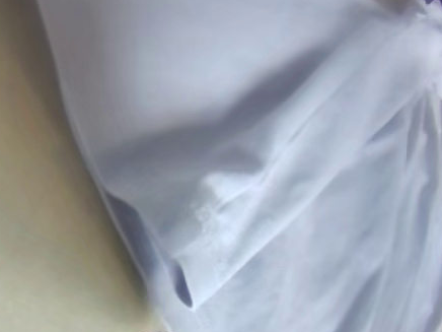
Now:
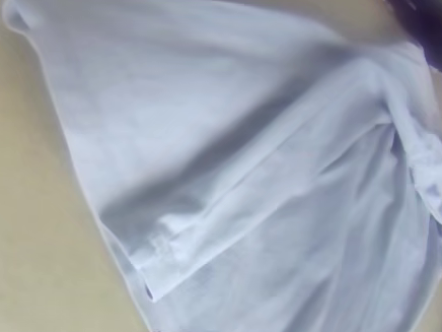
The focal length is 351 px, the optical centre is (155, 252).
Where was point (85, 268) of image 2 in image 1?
[85, 265]
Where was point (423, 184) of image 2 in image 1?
out of view
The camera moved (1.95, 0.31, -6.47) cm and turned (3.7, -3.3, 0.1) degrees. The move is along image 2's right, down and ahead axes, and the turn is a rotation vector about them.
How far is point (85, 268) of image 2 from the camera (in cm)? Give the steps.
Same point in image 1: (85, 265)
Lens distortion: small
Corrected for the turn = (85, 265) rotated by (-3.7, 3.3, -0.1) degrees = (106, 288)
Shift in x = 106 − 85 = 21 px
Pixels from centre = 106 − 155 = -49 px
Depth = (focal length × move right − pixels from centre × move ahead) ÷ shift = (351 × 1.95 − (-49) × (-6.47)) ÷ 21 = (684.45 − 317.03) ÷ 21 = 367.42 ÷ 21 = 17.5 cm
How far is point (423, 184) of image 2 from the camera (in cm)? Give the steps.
Same point in image 1: out of view, so can't triangulate
Estimated depth ≈ 32.8 cm
